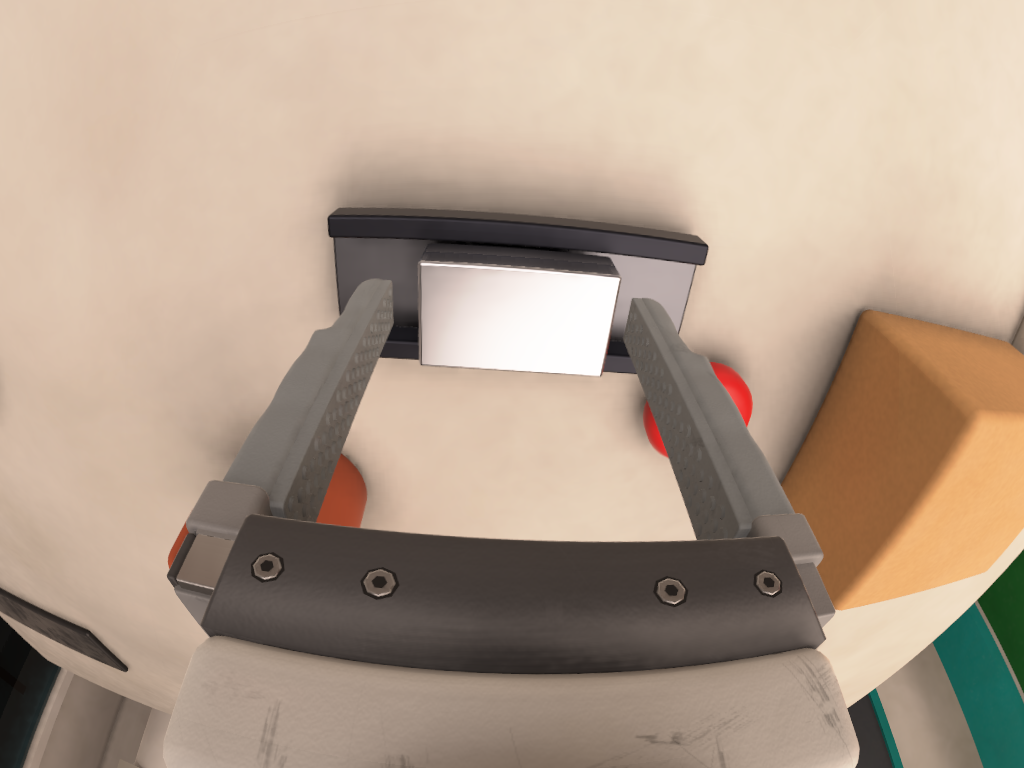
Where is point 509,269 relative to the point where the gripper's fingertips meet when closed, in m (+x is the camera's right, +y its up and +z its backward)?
(-0.001, 0.024, -0.042)

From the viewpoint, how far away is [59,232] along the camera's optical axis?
0.783 feet

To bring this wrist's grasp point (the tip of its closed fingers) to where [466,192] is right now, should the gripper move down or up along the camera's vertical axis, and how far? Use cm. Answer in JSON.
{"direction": "up", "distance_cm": 7.6}

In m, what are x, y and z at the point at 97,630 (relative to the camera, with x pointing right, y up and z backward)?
(-0.812, -0.483, -0.635)

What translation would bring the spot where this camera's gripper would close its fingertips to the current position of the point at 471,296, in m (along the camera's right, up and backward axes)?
(-0.018, 0.013, -0.049)

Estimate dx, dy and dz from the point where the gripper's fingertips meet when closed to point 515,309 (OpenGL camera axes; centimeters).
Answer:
(0.2, 0.8, -5.2)

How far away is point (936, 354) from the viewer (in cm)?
23.0

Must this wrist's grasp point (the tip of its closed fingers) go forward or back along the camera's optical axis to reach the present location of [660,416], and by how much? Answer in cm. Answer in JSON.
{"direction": "back", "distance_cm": 3.9}

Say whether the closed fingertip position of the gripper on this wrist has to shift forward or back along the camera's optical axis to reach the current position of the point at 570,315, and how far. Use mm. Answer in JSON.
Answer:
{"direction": "forward", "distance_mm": 54}

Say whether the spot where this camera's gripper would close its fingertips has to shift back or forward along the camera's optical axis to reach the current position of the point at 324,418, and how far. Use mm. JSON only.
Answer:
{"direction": "back", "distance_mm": 67}

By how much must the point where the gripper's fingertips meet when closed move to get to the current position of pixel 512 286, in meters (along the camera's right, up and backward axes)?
(0.000, 0.017, -0.046)

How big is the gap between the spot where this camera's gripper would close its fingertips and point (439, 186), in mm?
118

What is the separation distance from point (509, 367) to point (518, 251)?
0.055 meters

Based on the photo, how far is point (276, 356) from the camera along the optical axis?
30.2cm

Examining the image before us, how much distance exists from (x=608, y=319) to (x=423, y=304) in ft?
0.277

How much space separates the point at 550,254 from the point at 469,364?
0.065 meters

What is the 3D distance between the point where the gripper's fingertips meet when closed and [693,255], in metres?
0.118

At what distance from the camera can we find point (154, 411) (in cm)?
32.9

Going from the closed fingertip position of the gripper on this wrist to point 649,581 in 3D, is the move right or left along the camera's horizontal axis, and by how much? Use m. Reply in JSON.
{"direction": "right", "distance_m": 0.018}

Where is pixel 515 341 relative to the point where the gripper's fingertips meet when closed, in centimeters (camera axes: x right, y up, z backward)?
(0.2, -0.6, -6.2)
